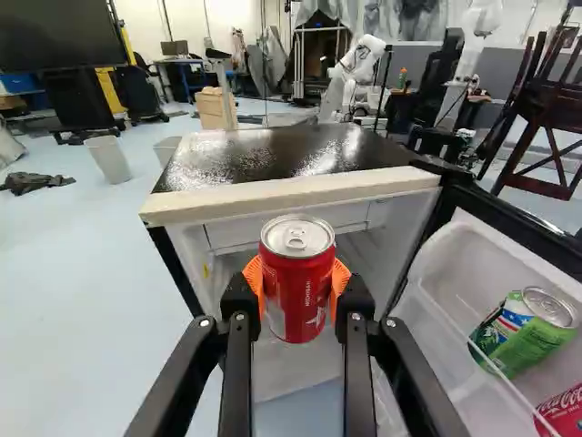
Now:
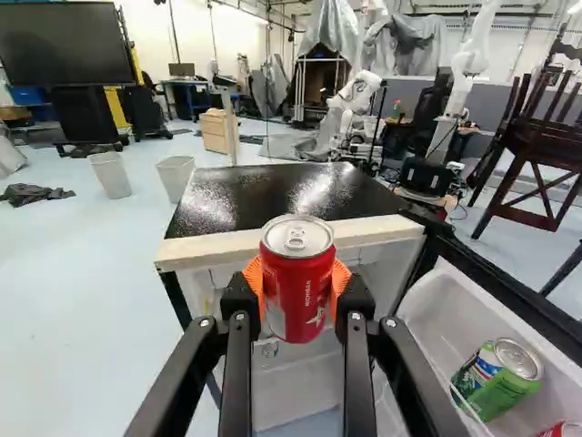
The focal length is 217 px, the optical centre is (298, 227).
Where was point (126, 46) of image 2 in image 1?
[116, 25]
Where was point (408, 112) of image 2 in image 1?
[414, 81]
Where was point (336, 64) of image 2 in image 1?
[336, 33]
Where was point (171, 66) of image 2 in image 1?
[163, 44]
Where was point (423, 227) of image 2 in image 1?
[438, 176]
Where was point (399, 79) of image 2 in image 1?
[404, 45]
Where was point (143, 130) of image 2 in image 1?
[139, 114]
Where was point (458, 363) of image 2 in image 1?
[477, 321]
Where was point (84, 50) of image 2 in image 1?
[72, 30]
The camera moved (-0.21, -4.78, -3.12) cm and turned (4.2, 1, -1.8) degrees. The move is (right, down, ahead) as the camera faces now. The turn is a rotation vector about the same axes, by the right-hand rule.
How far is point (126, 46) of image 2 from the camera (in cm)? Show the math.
In image 1: (116, 25)
Lens distortion: too large to triangulate
Depth by eye ~ 270.9 cm
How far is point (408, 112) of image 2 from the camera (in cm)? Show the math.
In image 1: (414, 81)
Lens distortion: small
With the camera's turn undone = (414, 81) rotated by (-4.2, -1, 1.8) degrees = (408, 108)
Parallax in y = 108 - 112 = -4 px, too small to triangulate
Depth by eye ~ 292.9 cm
